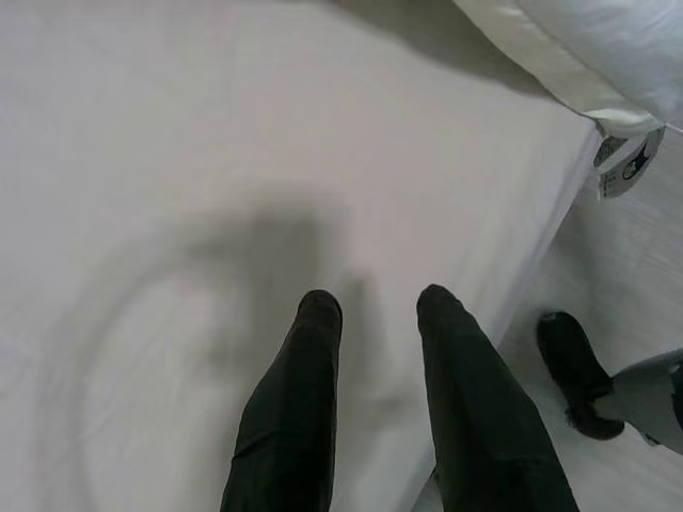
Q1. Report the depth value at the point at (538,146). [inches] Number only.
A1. 8.7

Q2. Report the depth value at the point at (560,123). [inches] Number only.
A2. 8.8

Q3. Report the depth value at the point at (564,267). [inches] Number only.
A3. 25.3

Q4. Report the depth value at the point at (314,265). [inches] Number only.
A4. 8.2

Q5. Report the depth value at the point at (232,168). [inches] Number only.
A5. 8.3

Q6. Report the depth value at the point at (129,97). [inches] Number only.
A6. 8.4

